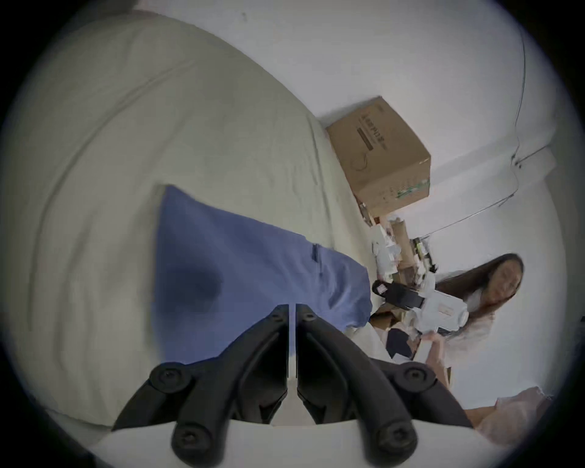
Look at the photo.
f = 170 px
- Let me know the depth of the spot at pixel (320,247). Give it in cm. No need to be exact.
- 34 centimeters.
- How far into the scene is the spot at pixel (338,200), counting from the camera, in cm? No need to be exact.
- 59 centimeters.
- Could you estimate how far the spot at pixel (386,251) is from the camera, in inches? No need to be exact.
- 34 inches.
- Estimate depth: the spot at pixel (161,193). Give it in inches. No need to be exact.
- 6 inches.
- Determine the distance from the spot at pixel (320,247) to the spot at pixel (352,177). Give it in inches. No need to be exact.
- 29 inches.
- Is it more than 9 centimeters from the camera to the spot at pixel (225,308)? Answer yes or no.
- Yes.
